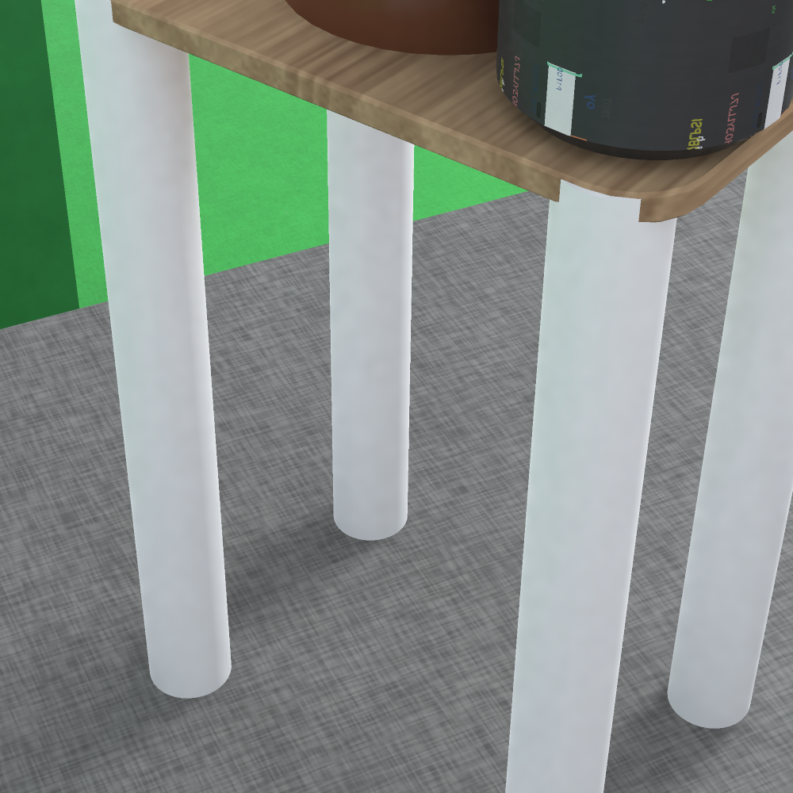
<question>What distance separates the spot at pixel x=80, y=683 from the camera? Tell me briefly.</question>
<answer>Maybe 63.1 centimeters.</answer>
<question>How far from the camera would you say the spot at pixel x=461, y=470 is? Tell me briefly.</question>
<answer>Roughly 72.3 centimeters.</answer>
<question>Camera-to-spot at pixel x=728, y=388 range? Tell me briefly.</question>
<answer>Maybe 53.2 centimeters.</answer>
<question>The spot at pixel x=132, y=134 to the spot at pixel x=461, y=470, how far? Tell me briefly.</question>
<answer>About 27.7 centimeters apart.</answer>
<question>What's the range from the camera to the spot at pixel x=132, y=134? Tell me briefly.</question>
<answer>Depth: 48.4 centimeters.</answer>
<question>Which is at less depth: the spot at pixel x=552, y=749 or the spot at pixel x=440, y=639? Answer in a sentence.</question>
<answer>It's the spot at pixel x=552, y=749.</answer>
